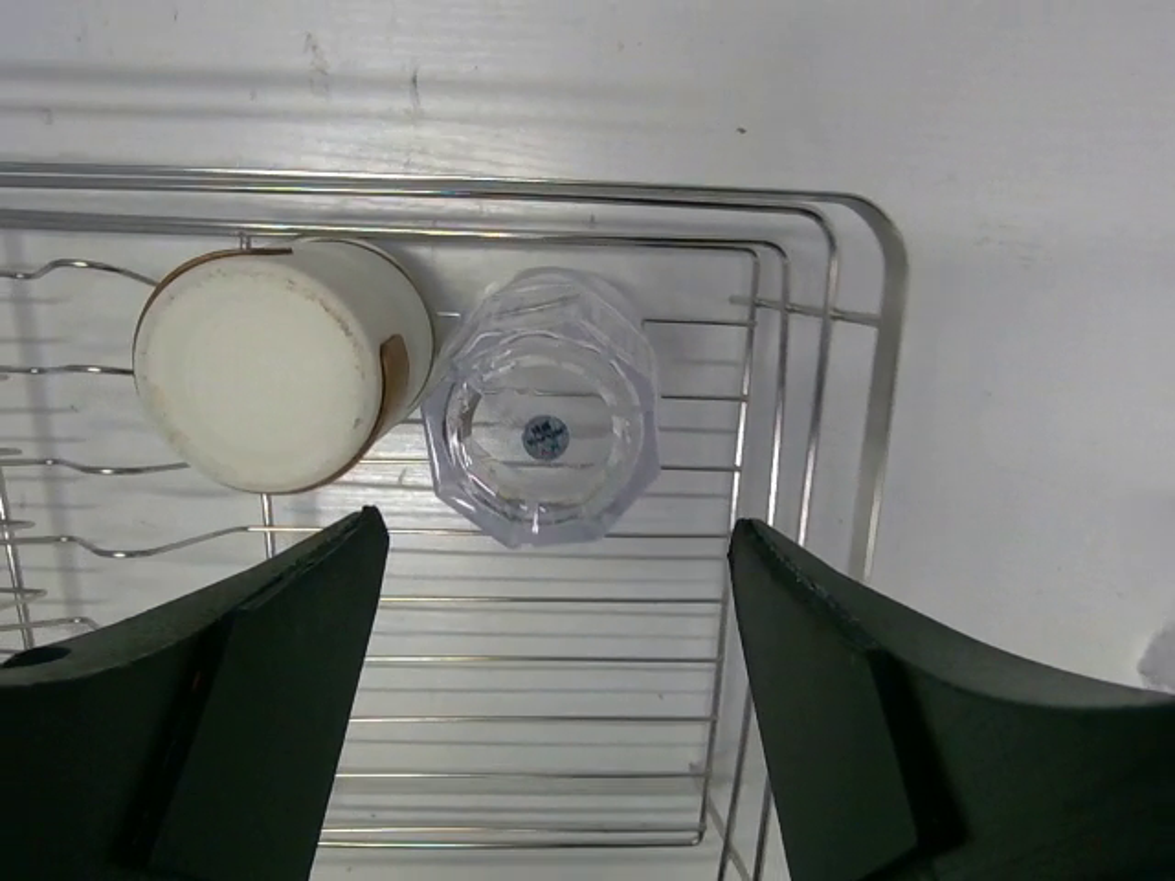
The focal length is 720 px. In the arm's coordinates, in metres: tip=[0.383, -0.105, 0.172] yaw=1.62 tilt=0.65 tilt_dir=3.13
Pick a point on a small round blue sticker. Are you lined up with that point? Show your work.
Small round blue sticker: pixel (544, 435)
Spot straight below the gripper: (555, 466)
Error right in the image ~ -0.004 m
Error up in the image ~ 0.009 m
Image right, in the arm's axes = (cos(yaw), sin(yaw)) = (cos(1.62), sin(1.62)) = (-0.049, 0.999)
Image up, in the arm's axes = (-sin(yaw), cos(yaw)) = (-0.999, -0.049)
Move = error right * image right + error up * image up = -0.004 * (-0.049, 0.999) + 0.009 * (-0.999, -0.049) = (-0.009, -0.004) m
Goal = tip + move = (0.383, -0.105) + (-0.009, -0.004) = (0.374, -0.109) m
Distance to move = sqrt((-0.009)**2 + (-0.004)**2) = 0.010 m
Lined up (within 0.02 m)? 0.010 < 0.02, so yes
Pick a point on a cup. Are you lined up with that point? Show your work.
Cup: pixel (279, 356)
Spot straight below the gripper: (555, 466)
Error right in the image ~ -0.073 m
Error up in the image ~ 0.030 m
Image right, in the arm's axes = (cos(yaw), sin(yaw)) = (cos(1.62), sin(1.62)) = (-0.049, 0.999)
Image up, in the arm's axes = (-sin(yaw), cos(yaw)) = (-0.999, -0.049)
Move = error right * image right + error up * image up = -0.073 * (-0.049, 0.999) + 0.030 * (-0.999, -0.049) = (-0.026, -0.074) m
Goal = tip + move = (0.383, -0.105) + (-0.026, -0.074) = (0.357, -0.179) m
Distance to move = sqrt((-0.026)**2 + (-0.074)**2) = 0.078 m
Lined up (within 0.02 m)? 0.078 >= 0.02, so no
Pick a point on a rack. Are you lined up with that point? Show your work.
Rack: pixel (553, 702)
Spot straight below the gripper: (555, 466)
Error right in the image ~ -0.001 m
Error up in the image ~ -0.151 m
Image right, in the arm's axes = (cos(yaw), sin(yaw)) = (cos(1.62), sin(1.62)) = (-0.049, 0.999)
Image up, in the arm's axes = (-sin(yaw), cos(yaw)) = (-0.999, -0.049)
Move = error right * image right + error up * image up = -0.001 * (-0.049, 0.999) + (-0.151) * (-0.999, -0.049) = (0.151, 0.006) m
Goal = tip + move = (0.383, -0.105) + (0.151, 0.006) = (0.534, -0.099) m
Distance to move = sqrt(0.151**2 + 0.006**2) = 0.151 m
Lined up (within 0.02 m)? 0.151 >= 0.02, so no
